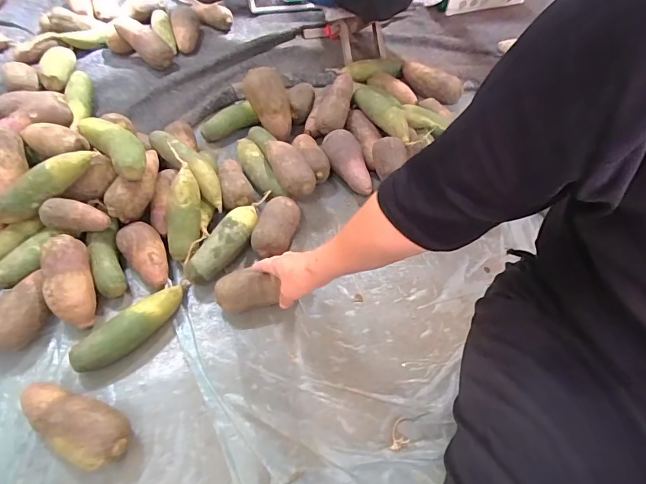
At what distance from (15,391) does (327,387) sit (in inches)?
18.61

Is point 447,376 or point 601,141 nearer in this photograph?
point 601,141

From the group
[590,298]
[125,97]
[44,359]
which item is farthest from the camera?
[125,97]

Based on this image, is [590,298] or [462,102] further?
[462,102]

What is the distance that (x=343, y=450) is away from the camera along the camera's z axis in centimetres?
58.7

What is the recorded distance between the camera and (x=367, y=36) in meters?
1.261

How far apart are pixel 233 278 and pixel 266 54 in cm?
79.2

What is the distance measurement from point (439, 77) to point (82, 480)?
1124 millimetres

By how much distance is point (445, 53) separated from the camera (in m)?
1.259

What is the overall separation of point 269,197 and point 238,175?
7.7 centimetres

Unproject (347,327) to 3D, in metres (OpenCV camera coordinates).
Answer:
(0.043, 0.149, 0.700)

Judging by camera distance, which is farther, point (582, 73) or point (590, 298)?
point (590, 298)

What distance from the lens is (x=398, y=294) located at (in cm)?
74.8

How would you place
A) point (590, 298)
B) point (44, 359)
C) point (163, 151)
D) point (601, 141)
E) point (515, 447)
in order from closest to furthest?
point (601, 141)
point (515, 447)
point (590, 298)
point (44, 359)
point (163, 151)

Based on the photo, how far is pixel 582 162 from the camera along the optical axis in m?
0.181

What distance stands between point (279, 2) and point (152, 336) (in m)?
1.200

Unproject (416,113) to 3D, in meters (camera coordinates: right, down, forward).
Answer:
(0.219, -0.302, 0.943)

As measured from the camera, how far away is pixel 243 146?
881mm

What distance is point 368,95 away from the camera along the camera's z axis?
36.10 inches

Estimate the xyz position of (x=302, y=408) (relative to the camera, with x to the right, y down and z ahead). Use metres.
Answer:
(-0.031, 0.256, 0.616)

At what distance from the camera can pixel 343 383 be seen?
64.1cm

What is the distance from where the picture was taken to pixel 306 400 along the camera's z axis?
2.042ft

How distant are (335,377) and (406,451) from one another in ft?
0.485
